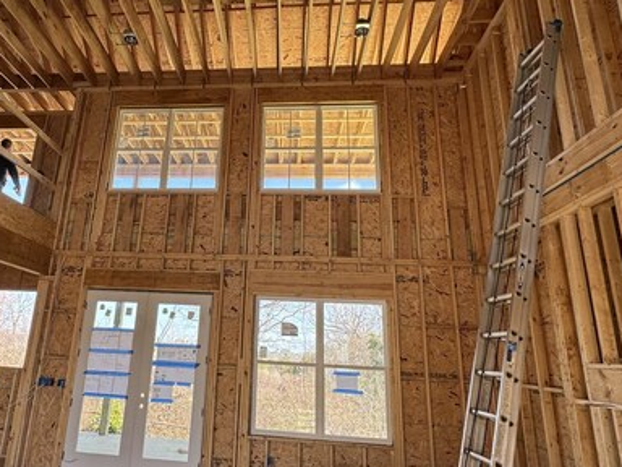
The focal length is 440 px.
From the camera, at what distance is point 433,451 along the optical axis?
5.66 metres

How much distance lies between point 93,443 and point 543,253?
578 centimetres

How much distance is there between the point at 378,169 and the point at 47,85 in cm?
562

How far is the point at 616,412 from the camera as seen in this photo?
363 centimetres

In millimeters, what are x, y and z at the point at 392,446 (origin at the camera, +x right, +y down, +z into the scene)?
(941, 2614, 5671)

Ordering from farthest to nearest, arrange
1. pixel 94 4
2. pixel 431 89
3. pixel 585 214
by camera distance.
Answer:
pixel 431 89
pixel 94 4
pixel 585 214

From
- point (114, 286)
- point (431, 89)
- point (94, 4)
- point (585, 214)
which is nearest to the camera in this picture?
point (585, 214)

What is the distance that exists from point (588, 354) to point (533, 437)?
189cm

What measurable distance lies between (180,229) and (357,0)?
3929 mm

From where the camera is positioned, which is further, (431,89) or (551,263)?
(431,89)

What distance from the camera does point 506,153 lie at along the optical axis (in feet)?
15.1

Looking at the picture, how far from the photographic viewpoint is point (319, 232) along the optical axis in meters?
6.44

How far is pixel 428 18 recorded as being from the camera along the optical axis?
20.7ft

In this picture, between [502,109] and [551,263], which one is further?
[502,109]

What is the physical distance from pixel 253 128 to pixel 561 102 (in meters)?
4.01

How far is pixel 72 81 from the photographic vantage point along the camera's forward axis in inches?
268

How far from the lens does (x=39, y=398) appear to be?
5.59 meters

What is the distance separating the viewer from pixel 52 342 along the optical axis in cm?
579

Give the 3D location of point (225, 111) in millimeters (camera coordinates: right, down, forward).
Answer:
(-1412, -1970, 6958)

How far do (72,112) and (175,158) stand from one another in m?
2.34

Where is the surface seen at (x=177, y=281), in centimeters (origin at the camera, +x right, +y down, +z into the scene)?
(-194, 68, 607)

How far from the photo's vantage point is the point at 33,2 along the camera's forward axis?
5.08 metres

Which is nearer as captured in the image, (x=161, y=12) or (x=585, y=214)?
(x=585, y=214)
